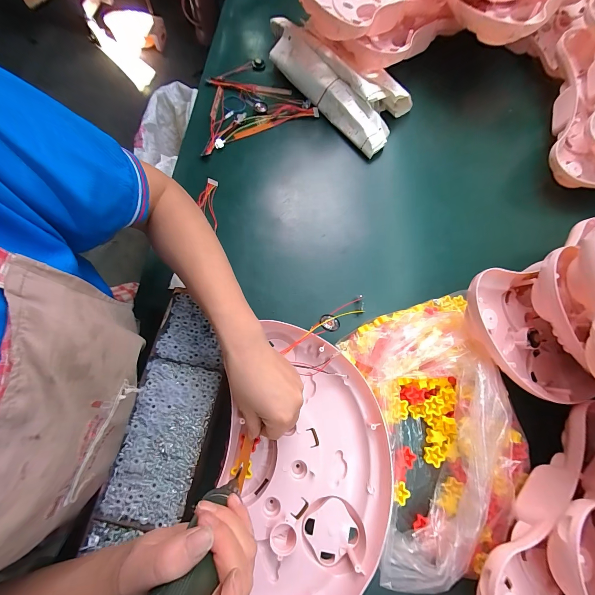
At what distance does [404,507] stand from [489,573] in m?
0.112

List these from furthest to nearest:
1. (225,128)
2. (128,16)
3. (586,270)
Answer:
(128,16), (225,128), (586,270)

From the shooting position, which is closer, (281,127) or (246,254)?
(246,254)

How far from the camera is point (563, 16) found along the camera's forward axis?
0.615 metres

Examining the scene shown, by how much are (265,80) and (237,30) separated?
0.591ft

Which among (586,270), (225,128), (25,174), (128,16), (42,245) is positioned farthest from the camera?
(128,16)

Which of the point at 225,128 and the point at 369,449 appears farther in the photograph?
the point at 225,128

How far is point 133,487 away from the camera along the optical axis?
0.312 meters

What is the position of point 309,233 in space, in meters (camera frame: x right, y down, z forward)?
(0.021, -0.113, 0.486)

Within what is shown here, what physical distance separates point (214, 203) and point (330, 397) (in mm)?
370

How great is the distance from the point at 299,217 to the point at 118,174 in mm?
294

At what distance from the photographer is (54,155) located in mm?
203

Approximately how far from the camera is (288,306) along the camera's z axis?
434 millimetres

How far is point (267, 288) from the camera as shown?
442 mm

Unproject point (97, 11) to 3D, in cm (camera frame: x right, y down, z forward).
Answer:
(-107.8, -153.8, 148.4)

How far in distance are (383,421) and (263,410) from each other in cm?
15.8

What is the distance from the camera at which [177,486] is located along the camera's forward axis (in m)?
0.317

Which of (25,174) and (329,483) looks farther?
(329,483)

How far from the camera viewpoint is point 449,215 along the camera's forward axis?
493mm

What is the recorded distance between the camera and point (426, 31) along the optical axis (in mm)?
549

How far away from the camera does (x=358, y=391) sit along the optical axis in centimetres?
34.8

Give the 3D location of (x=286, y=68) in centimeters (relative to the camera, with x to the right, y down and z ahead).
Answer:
(-2.3, -46.6, 56.1)

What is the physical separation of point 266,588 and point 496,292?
46.9cm
